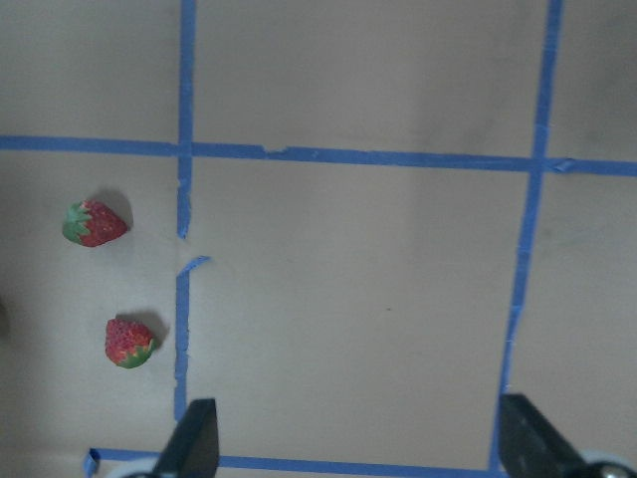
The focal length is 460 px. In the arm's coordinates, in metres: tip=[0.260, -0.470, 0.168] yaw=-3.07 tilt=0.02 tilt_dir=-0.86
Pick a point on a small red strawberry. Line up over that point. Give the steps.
Small red strawberry: pixel (92, 224)
Where the gripper would land: (342, 298)
Error right in the picture: about -0.164 m
Error up in the picture: about 0.060 m
Picture right, in the arm's axes = (cos(yaw), sin(yaw)) = (cos(-3.07), sin(-3.07)) = (-0.997, -0.072)
Picture up, in the arm's axes = (-sin(yaw), cos(yaw)) = (0.072, -0.997)
Move = error right * picture right + error up * picture up = -0.164 * (-0.997, -0.072) + 0.060 * (0.072, -0.997) = (0.168, -0.048) m
Target = tip + move = (0.260, -0.470) + (0.168, -0.048) = (0.428, -0.518) m
Length of the move = sqrt(0.168^2 + (-0.048)^2) = 0.175 m
Lined up already (within 0.02 m)? 0.175 >= 0.02, so no
